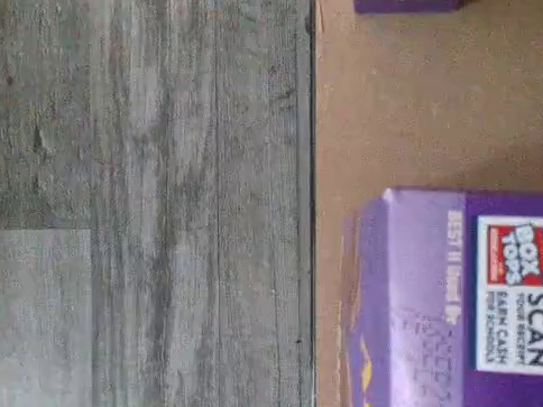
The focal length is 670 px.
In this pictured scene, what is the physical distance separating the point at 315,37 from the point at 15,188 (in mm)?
207

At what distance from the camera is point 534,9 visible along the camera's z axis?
31.2 cm

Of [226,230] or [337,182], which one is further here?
[226,230]

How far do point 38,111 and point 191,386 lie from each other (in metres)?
0.186

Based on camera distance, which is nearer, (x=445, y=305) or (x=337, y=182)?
(x=445, y=305)

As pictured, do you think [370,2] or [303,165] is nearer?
[370,2]

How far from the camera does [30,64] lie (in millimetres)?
415

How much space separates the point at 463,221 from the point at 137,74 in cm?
31.8

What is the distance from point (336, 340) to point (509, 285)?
0.683 ft

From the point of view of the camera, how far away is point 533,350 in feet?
0.379

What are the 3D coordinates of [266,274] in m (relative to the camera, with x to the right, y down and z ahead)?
(-0.003, 0.041, 0.395)

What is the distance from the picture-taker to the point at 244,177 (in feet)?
1.308

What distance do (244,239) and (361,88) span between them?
122mm

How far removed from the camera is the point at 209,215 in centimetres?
40.0

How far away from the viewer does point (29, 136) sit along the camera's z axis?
41.4cm

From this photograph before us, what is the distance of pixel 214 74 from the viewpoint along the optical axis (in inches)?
15.84

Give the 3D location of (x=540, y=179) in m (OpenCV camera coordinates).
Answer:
(0.125, -0.011, 0.310)

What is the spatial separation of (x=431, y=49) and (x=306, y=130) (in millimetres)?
99

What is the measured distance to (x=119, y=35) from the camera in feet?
1.344

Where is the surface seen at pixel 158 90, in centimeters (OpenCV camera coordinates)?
(-6.6, -6.7, 40.6)

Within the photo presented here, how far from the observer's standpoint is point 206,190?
0.401 meters

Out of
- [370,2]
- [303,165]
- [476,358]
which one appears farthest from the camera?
[303,165]

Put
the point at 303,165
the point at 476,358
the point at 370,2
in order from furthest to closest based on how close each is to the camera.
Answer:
the point at 303,165 > the point at 370,2 > the point at 476,358
